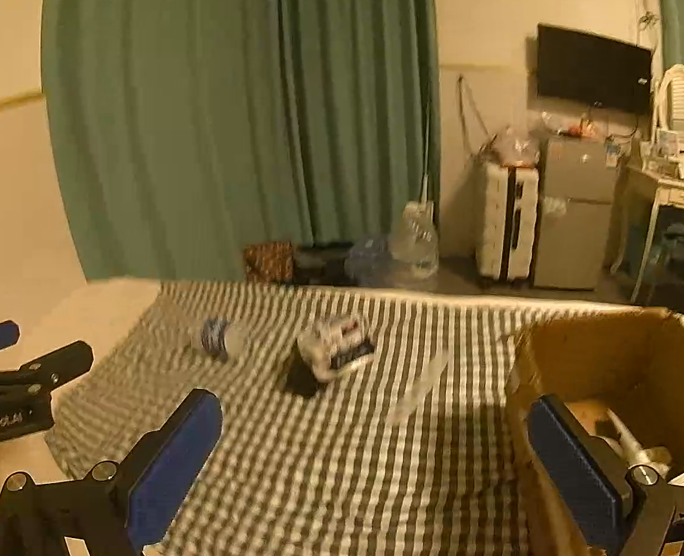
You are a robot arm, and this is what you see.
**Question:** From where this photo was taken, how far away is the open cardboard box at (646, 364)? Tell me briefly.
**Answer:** 0.35 m or so.

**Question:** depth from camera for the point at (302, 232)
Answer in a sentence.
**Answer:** That's 2.39 m.

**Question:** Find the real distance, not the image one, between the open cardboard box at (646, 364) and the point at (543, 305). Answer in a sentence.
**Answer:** It's about 0.25 m.

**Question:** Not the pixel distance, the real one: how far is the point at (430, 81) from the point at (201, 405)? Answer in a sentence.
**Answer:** They're about 2.10 m apart.

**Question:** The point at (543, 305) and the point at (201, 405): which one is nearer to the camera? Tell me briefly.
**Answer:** Should be the point at (201, 405).

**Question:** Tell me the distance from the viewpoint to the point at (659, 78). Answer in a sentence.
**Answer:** The camera is 1.25 m from the point at (659, 78).

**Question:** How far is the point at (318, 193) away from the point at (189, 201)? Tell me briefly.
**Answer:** About 1.08 m, straight-line.

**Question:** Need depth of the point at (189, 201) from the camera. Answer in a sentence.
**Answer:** Its depth is about 1.35 m.

